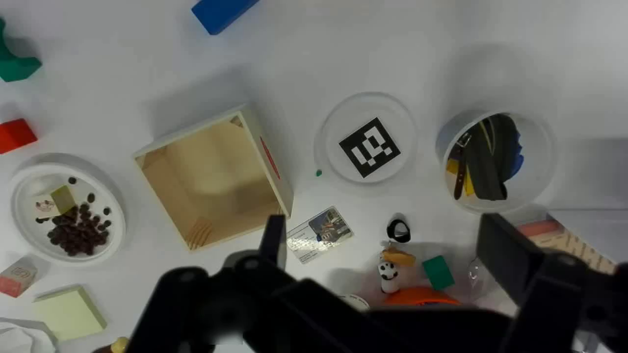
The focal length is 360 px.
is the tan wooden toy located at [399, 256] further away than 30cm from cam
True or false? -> True.
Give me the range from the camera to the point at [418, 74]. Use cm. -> 40.3cm.
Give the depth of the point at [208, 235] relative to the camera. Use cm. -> 44.1cm.
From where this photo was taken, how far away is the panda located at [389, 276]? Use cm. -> 48.7cm.
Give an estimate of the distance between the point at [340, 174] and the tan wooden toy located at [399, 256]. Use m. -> 0.137m.
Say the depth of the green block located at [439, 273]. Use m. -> 0.473m.
